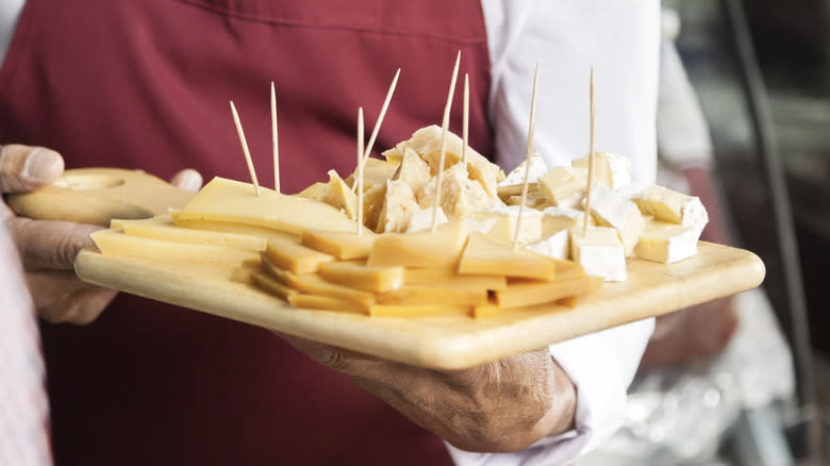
**Question:** Say which is nearer to the lens: the yellow cheese slice near (264, 209) or the wooden serving board near (437, 332).
**Answer:** wooden serving board

